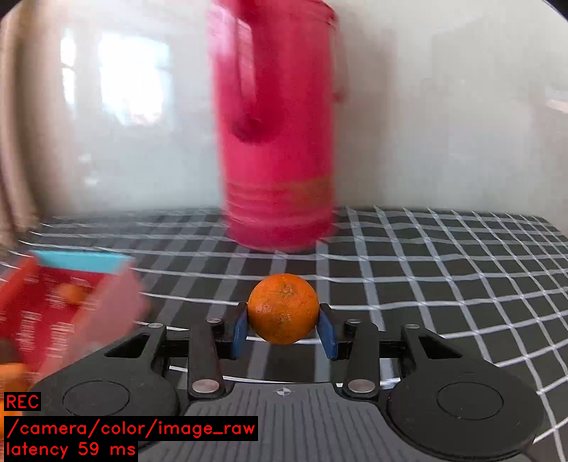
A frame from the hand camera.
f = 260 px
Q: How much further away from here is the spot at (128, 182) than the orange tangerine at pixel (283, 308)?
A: ~0.325 m.
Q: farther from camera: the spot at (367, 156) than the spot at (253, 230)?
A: Yes.
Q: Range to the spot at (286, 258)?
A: ~0.281 m.
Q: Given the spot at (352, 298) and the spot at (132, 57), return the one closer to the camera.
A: The spot at (352, 298).
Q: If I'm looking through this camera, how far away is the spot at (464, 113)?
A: ~0.318 m.
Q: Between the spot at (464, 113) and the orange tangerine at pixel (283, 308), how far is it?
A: ~0.435 m.
